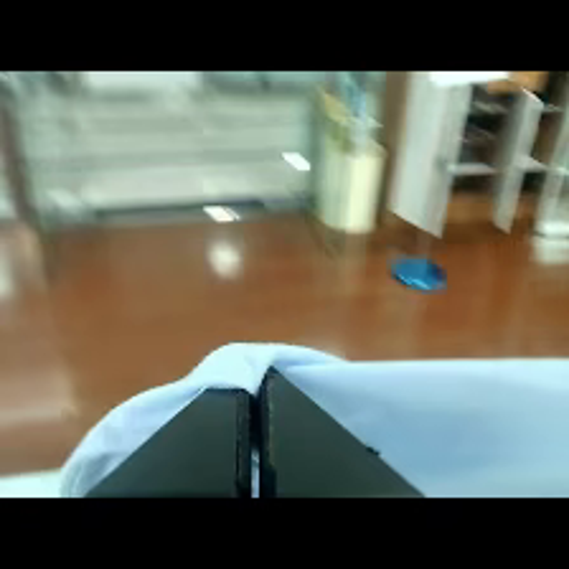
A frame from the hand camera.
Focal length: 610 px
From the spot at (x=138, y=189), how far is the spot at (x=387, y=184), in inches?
Somewhere around 38.8in.
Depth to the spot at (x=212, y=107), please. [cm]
About 229.0cm.
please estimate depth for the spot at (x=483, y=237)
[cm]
Roughly 251.5cm from the viewpoint.
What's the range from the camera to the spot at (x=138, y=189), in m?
Maybe 2.401m.
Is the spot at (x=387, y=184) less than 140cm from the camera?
No
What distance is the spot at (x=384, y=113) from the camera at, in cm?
It's 231.6cm away.
